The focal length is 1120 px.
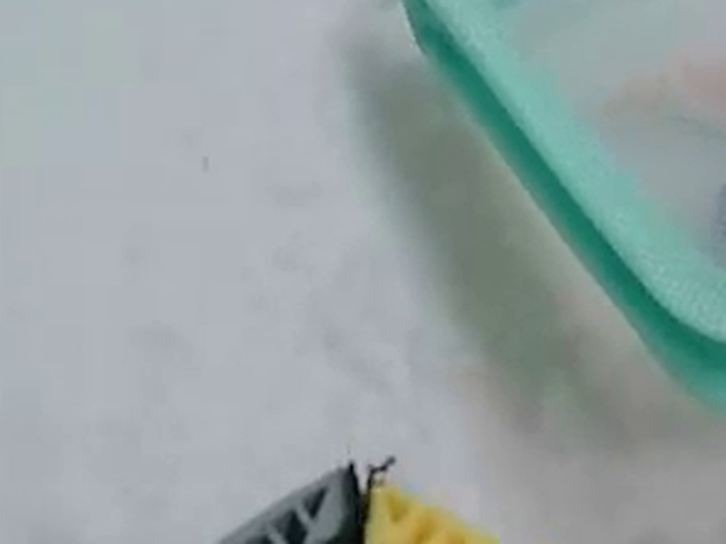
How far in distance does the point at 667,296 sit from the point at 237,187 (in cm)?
11.1

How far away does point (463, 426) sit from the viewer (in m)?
0.20

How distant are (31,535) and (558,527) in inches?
3.78

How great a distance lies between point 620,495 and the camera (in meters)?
0.19

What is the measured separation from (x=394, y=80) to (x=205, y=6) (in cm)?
5.6

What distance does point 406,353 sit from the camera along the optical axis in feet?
0.69

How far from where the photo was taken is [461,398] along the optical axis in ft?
0.67

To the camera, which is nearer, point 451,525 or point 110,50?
point 451,525

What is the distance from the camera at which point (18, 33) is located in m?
0.29

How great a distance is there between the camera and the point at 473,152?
234 mm

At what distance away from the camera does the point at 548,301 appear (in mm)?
210

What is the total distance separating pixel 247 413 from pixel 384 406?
0.03 m

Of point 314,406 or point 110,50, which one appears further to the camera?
point 110,50

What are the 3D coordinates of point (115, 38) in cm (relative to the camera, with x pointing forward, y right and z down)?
(27.7, -5.9, -5.6)

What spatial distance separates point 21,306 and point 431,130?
0.09 metres

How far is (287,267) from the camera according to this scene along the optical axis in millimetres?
229

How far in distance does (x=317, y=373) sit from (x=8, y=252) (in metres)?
0.08

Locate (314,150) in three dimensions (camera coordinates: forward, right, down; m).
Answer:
(0.244, -0.010, -0.026)

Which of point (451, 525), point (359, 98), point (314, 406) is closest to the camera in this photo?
point (451, 525)

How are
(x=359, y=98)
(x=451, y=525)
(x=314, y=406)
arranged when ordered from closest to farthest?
(x=451, y=525), (x=314, y=406), (x=359, y=98)

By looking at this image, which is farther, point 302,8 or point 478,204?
point 302,8

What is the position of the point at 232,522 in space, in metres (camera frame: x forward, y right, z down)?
(0.200, -0.023, 0.045)

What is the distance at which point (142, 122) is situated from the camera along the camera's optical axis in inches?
10.24
